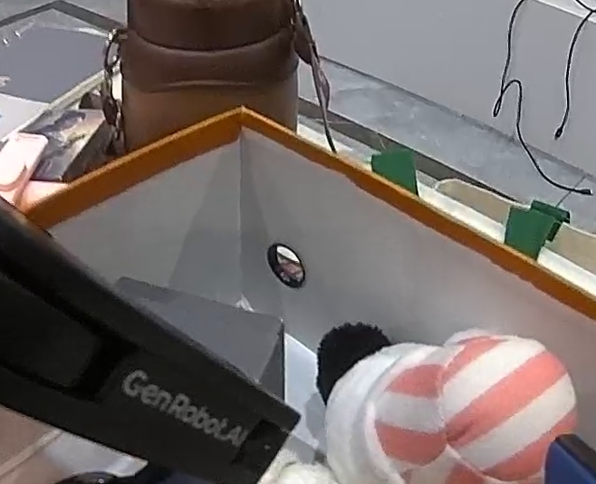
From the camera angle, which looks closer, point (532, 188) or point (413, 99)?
point (532, 188)

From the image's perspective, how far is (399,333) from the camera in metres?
0.278

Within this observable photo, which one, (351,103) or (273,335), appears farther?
(351,103)

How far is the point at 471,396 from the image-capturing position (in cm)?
17.7

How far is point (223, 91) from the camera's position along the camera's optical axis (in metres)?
0.357

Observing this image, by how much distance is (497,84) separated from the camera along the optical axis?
1.281 metres

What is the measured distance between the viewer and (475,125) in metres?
1.354

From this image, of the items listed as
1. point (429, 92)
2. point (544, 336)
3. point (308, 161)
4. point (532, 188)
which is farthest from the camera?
point (429, 92)

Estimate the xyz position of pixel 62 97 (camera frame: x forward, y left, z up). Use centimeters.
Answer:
(51.0, 18.8, 11.4)

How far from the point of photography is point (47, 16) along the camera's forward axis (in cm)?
180.4

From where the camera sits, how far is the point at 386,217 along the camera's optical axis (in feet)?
0.831

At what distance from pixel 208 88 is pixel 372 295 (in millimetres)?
150

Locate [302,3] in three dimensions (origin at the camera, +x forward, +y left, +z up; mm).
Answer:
(1521, 0, 554)

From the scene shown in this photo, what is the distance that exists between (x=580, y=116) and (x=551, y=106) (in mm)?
61

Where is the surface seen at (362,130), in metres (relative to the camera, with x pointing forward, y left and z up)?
(1.316, -0.123, 0.218)

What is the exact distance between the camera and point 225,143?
0.286m

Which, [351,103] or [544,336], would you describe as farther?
[351,103]

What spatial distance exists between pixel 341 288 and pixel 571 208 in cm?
98.5

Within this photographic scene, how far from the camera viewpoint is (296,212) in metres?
0.290

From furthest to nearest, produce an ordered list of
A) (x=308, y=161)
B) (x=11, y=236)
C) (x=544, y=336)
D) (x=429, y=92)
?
(x=429, y=92)
(x=308, y=161)
(x=544, y=336)
(x=11, y=236)

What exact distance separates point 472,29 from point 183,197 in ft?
3.693

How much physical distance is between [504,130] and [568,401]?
121.6 centimetres

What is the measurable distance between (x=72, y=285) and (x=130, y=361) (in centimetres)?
1.5
